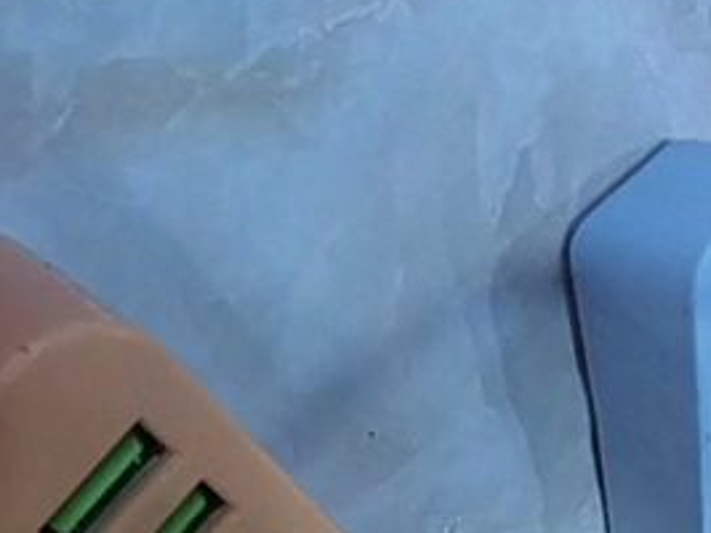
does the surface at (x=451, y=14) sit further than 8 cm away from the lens yes
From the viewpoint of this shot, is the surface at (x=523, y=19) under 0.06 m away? no
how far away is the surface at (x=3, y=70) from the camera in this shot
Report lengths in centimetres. 9.0
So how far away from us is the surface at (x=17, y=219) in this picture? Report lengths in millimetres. 95
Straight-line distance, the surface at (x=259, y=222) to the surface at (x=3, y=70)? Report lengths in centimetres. 3.8
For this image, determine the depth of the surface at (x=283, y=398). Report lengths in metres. 0.126
